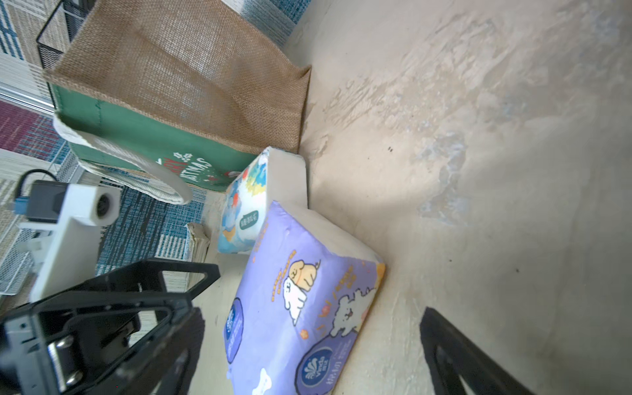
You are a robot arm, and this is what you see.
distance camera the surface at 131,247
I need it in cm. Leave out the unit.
71.1
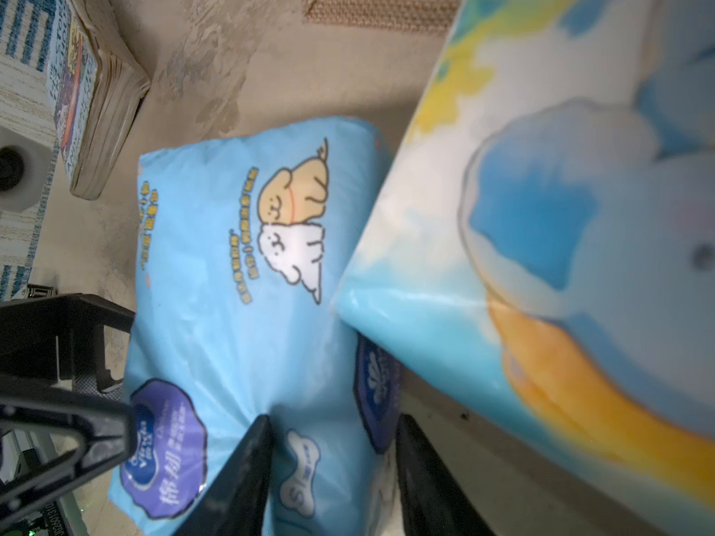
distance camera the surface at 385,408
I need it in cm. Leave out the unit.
8.9
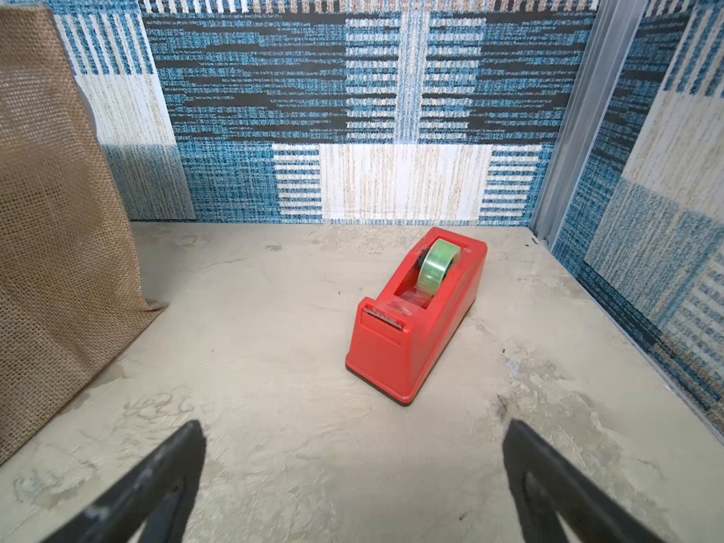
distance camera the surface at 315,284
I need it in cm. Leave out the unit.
35.0
